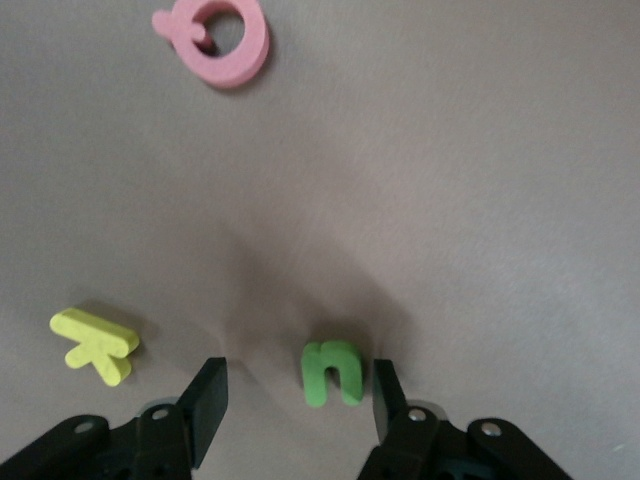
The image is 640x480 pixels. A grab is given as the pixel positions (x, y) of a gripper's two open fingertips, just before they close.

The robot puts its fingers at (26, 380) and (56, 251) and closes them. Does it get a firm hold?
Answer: No

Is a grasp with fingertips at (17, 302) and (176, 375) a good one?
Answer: Yes

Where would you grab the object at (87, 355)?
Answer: [[83, 387], [108, 297]]

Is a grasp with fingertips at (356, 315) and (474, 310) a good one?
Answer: No

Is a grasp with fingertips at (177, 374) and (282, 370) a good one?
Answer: No

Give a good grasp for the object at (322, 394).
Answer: [[277, 369], [389, 370]]

